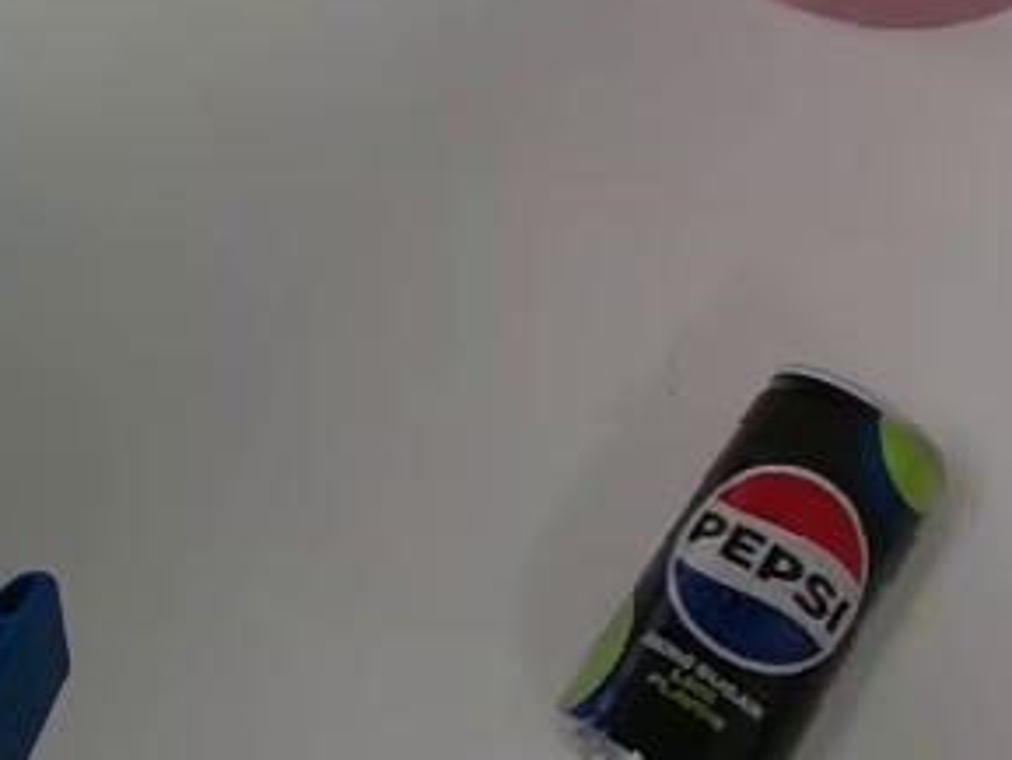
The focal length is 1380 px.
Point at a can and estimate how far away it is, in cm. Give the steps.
Pixel: (754, 600)
Endpoints: (661, 546), (847, 651)
Size in pixels = √((847 - 661)² + (651 - 546)²) = 214 px
True size ≈ 4.9 cm
Distance from the camera = focal length × true size / size in pixels = 1380 × 4.9 / 214 = 31.6 cm
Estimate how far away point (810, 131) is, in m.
0.43
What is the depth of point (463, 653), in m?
0.36
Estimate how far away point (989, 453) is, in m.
0.38
